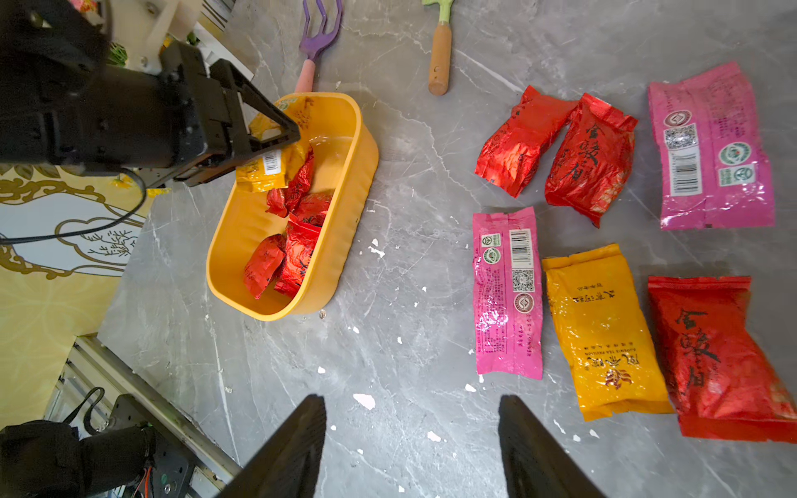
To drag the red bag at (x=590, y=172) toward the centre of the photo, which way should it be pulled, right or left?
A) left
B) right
A
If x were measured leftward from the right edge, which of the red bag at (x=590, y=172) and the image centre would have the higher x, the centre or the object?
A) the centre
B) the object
A
